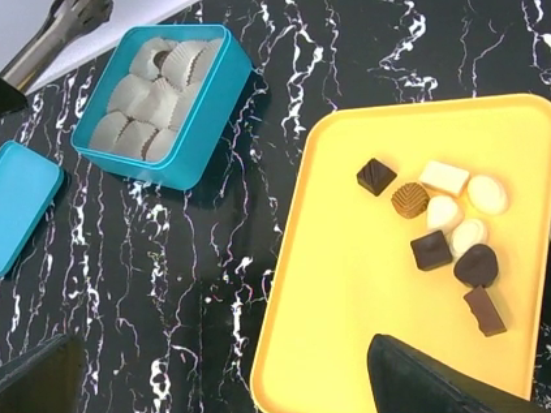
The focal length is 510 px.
Q: How far forward, along the gripper's axis, is the yellow tray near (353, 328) from the tips of the jaws (meters)? Just the number.
A: 0.173
Q: In image terms, is the yellow tray left of the end effector?
A: no
